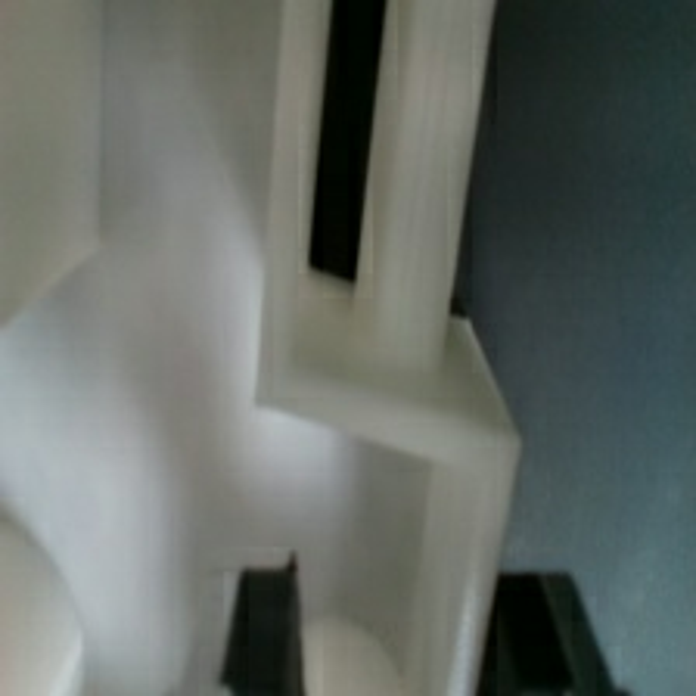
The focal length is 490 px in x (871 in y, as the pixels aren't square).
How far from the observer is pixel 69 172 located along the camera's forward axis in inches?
2.92

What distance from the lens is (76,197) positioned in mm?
76

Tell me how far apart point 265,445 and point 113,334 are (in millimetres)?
29

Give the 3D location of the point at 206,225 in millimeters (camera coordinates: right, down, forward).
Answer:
(-25, -11, 85)

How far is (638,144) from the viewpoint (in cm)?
8.7

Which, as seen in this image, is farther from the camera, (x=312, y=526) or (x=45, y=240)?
(x=312, y=526)

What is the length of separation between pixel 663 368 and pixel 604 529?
21 millimetres

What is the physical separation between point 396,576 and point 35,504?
7.0cm

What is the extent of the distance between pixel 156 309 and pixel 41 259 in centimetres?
2.1

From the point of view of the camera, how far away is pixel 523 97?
85mm

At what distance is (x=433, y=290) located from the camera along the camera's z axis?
7.2 centimetres

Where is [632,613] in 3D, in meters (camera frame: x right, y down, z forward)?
(0.059, 0.032, 0.104)

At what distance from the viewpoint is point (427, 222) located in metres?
0.071

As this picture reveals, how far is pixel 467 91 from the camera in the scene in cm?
6.8

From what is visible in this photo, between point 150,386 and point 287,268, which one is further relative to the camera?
point 150,386

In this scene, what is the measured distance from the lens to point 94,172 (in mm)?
81

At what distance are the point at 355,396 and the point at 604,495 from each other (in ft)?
0.209

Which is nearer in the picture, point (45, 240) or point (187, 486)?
point (45, 240)

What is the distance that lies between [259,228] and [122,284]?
2.5 centimetres

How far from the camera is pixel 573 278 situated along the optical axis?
3.58 inches

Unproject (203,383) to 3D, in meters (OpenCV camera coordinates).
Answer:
(-0.027, 0.004, 0.090)
